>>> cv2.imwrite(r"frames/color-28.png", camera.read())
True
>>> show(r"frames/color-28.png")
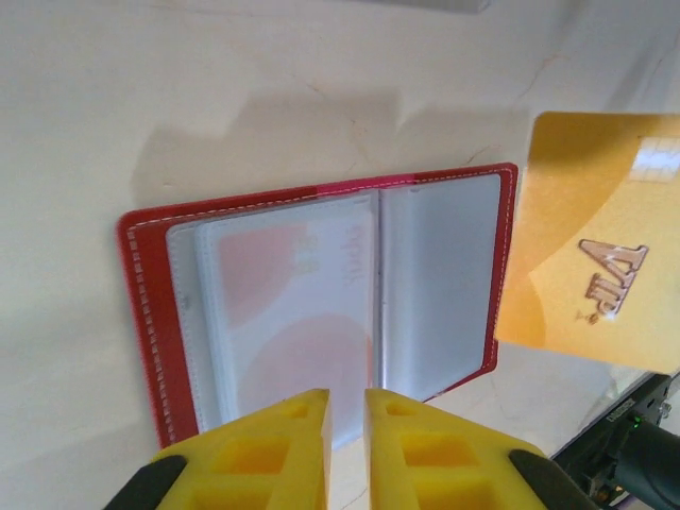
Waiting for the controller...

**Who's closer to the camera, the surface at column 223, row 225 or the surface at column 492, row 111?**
The surface at column 223, row 225

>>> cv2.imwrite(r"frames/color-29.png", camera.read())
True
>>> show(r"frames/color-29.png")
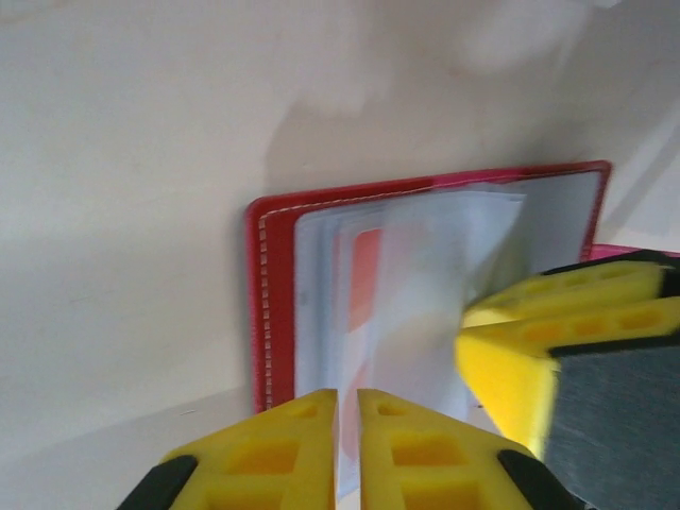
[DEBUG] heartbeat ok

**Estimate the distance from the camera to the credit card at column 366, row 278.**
Around 112 mm

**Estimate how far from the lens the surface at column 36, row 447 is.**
Around 88 mm

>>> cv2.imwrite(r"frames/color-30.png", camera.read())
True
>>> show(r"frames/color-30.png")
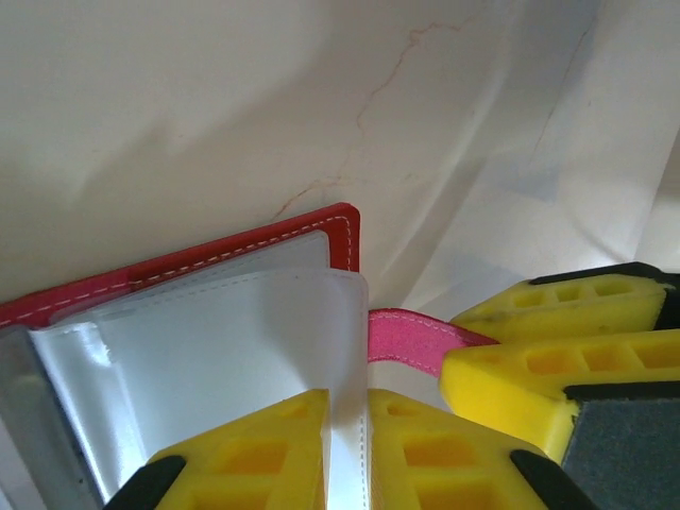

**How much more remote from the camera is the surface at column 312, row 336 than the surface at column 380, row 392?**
Around 25 mm

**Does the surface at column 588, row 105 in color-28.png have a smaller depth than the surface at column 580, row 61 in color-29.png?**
No

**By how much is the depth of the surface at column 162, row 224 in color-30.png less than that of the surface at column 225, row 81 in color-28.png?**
29 mm

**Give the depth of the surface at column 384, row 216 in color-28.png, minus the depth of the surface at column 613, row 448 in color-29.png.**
45 mm

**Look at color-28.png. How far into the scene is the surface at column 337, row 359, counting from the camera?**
Around 145 mm

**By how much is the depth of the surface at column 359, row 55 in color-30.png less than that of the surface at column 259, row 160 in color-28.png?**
21 mm

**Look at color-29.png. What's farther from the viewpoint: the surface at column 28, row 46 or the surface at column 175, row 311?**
The surface at column 175, row 311

